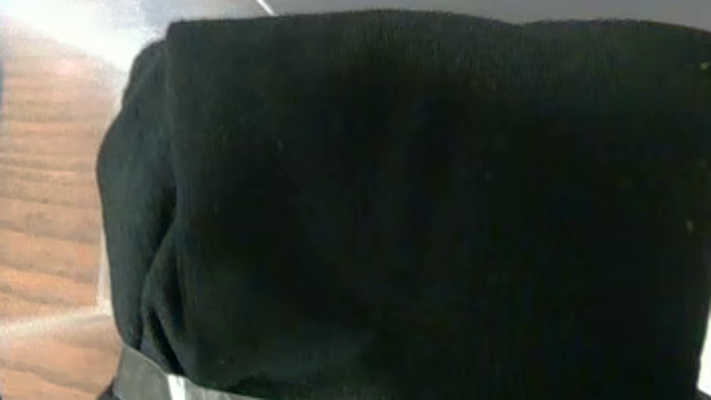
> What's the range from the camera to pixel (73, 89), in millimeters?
Looking through the camera, pixel (73, 89) is about 219mm away.
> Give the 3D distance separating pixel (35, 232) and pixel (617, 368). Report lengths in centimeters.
Taking depth into account, pixel (35, 232) and pixel (617, 368) are 19.3cm apart.
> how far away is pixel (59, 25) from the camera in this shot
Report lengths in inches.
Measured from the camera, pixel (59, 25) is 8.8in away.
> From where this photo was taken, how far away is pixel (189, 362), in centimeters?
In this image, the depth of pixel (189, 362) is roughly 11.7cm.
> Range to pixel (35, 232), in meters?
The depth of pixel (35, 232) is 0.219m.
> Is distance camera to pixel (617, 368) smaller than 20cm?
yes
